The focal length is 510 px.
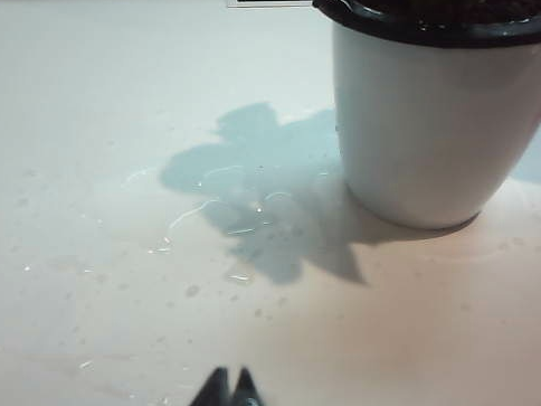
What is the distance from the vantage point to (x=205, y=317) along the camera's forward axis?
0.834 ft

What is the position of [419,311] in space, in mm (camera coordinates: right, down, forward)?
(76, 55, 259)

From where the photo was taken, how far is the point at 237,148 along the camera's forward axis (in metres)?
0.370

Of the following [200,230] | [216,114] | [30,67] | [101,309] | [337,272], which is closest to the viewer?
[101,309]

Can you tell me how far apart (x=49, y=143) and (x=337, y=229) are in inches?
8.51

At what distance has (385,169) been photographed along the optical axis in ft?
0.902

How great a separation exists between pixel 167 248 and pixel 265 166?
0.099m

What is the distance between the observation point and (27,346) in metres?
0.241

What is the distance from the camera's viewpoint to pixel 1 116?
394mm

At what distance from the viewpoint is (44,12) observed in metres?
0.561

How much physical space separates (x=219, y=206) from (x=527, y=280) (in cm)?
18.1

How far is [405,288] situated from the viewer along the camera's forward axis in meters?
0.271

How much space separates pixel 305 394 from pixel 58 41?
1.418 ft

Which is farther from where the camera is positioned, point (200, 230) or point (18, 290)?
point (200, 230)

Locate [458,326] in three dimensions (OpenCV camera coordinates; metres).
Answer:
(0.094, 0.061, 0.253)

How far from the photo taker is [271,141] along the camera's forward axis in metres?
0.377

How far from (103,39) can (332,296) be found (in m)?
0.382

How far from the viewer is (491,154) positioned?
0.255 metres

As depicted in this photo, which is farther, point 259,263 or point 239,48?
point 239,48

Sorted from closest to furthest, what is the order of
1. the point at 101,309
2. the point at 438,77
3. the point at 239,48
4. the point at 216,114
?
1. the point at 438,77
2. the point at 101,309
3. the point at 216,114
4. the point at 239,48

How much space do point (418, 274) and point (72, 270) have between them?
18.7 cm

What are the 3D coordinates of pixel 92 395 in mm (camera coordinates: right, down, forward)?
(-76, 82, 223)

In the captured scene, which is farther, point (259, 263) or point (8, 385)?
point (259, 263)
